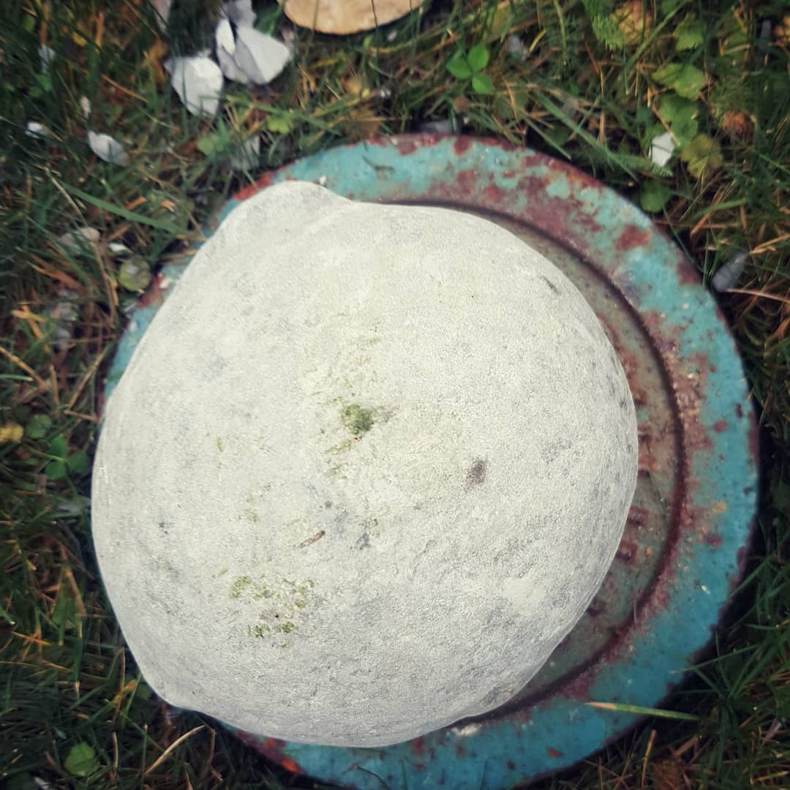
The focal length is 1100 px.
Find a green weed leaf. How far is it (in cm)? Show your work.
Pixel: (682, 79)
Edge pixels: (653, 72), (704, 85)
Apparent span = √((704 - 653)² + (85 - 72)²) = 53 px
Physical span ≈ 1.9 cm
Depth = focal length · physical span / apparent span = 1100 · 1.9 / 53 = 39.4 cm
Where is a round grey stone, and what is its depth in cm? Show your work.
Pixel: (362, 471)
Edge pixels: (204, 712), (512, 238)
Apparent span = √((512 - 204)² + (712 - 238)²) = 565 px
Physical span ≈ 14.5 cm
Depth = focal length · physical span / apparent span = 1100 · 14.5 / 565 = 28.2 cm
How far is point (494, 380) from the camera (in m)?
0.279
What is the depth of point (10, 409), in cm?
40.4
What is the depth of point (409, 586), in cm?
27.4
